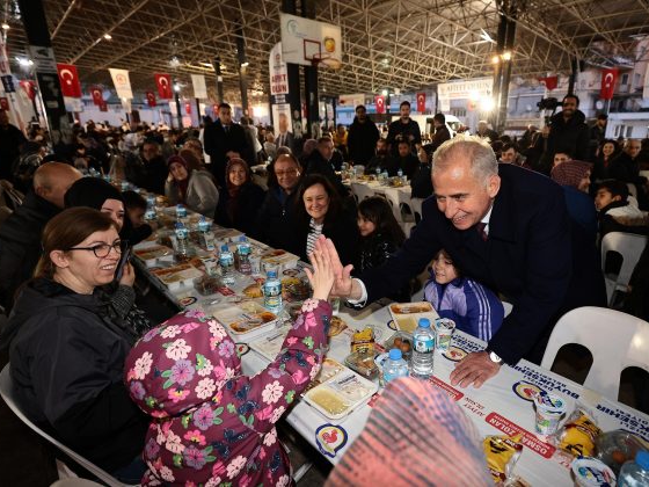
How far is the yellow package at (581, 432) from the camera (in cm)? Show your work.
Endpoints: (579, 407), (579, 457)
Actual span ≈ 19.3 cm
Apparent span = 457 − 407 = 50 px
Focal length ≈ 360 px
Distance = focal length × actual span / apparent span = 360 × 19.3 / 50 = 139.0 cm
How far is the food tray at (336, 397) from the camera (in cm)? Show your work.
Endpoints: (321, 413), (375, 382)
Actual span ≈ 28.3 cm
Apparent span = √((375 − 321)² + (413 − 382)²) = 62 px
Distance = focal length × actual span / apparent span = 360 × 28.3 / 62 = 164.3 cm
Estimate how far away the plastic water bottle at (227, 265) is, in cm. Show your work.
Endpoints: (225, 243), (227, 286)
Actual span ≈ 35.9 cm
Apparent span = √((227 − 225)² + (286 − 243)²) = 43 px
Distance = focal length × actual span / apparent span = 360 × 35.9 / 43 = 300.6 cm
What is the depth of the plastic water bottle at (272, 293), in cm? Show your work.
Endpoints: (273, 266), (275, 314)
Actual span ≈ 32.6 cm
Apparent span = √((275 − 273)² + (314 − 266)²) = 48 px
Distance = focal length × actual span / apparent span = 360 × 32.6 / 48 = 244.5 cm
